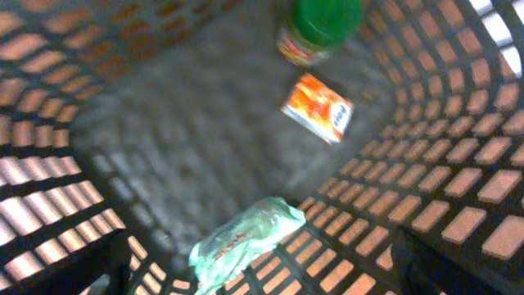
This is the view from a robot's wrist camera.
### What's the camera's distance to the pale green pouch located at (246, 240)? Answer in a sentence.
The distance from the camera to the pale green pouch located at (246, 240) is 9.8 inches.

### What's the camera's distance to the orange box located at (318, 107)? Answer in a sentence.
The distance from the camera to the orange box located at (318, 107) is 12.2 inches.

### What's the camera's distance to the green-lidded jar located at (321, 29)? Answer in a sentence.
The distance from the camera to the green-lidded jar located at (321, 29) is 10.1 inches.

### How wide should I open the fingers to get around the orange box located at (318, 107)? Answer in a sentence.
A gripper closing on the orange box located at (318, 107) needs an opening of about 2.2 inches.

